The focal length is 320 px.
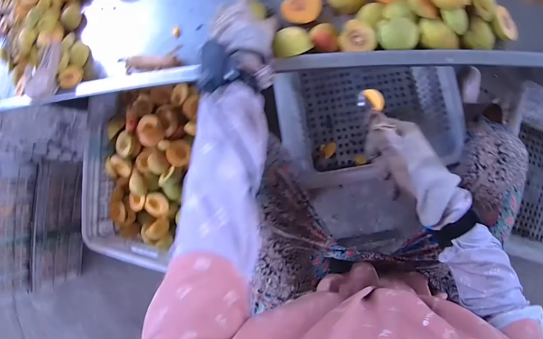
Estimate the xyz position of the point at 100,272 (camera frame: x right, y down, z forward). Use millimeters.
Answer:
(-615, 391, 1000)

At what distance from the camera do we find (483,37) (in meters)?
0.382

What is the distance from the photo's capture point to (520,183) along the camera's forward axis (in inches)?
13.70

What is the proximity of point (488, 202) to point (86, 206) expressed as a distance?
0.865m

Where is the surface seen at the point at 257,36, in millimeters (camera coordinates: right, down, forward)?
(-19, -176, 399)

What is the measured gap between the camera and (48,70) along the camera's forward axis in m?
0.494

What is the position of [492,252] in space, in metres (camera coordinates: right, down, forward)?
(0.246, 0.102, 0.286)

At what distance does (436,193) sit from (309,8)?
33.3 cm

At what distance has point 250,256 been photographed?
1.005 feet

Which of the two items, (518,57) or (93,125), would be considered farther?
(93,125)

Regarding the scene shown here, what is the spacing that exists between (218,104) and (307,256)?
0.257 m

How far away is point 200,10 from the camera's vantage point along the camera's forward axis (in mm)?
515

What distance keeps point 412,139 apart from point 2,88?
1.014 metres

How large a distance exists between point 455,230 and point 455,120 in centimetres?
32.0

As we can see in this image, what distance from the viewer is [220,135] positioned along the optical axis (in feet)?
1.118

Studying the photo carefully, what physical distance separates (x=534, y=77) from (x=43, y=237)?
1534 mm

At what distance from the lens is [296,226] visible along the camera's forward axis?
44.6cm

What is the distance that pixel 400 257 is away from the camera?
469mm

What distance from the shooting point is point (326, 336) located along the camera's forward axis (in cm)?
25.3
